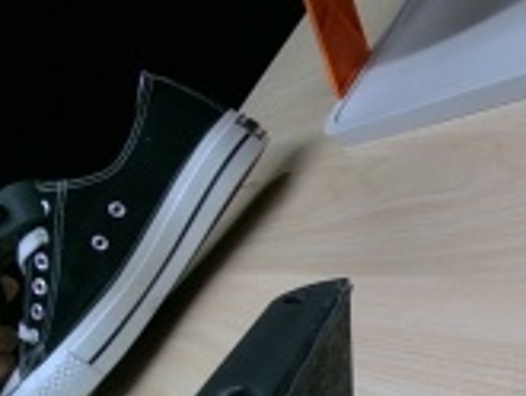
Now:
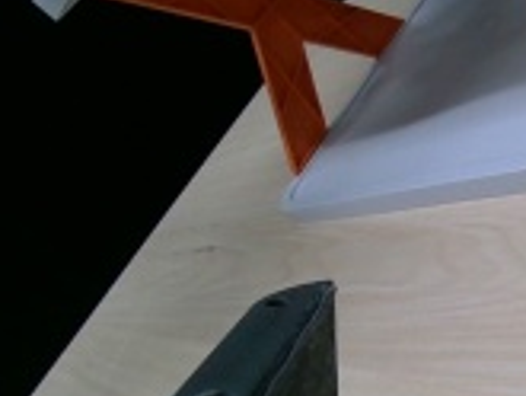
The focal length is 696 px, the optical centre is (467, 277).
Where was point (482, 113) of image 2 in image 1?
out of view
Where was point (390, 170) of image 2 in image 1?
[440, 79]
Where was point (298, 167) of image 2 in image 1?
[341, 91]
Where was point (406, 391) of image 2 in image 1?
[470, 291]
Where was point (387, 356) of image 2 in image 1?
[447, 260]
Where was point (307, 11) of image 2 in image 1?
out of view
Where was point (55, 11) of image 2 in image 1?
out of view
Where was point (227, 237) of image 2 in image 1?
[272, 170]
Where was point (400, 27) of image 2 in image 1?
out of view
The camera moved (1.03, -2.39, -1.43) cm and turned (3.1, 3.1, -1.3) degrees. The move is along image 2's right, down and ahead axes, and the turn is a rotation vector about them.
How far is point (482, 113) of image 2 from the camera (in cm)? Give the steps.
Same point in image 1: out of view, so can't triangulate
Estimated depth ≈ 32.6 cm
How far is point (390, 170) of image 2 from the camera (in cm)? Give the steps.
Same point in image 1: (440, 79)
Lens distortion: small
With the camera's turn undone = (440, 79) rotated by (-3.1, -3.1, 1.3) degrees = (407, 118)
Disparity in y = 118 - 170 = -52 px
Pixels from centre = 118 - 277 = -159 px
Depth = (focal length * move down - pixels from centre * move ahead) / disparity = (696 * (-2.39) - (-159) * (-1.43)) / (-52) = (-1663.44 - 227.37) / (-52) = -1890.81 / (-52) = 36.4 cm
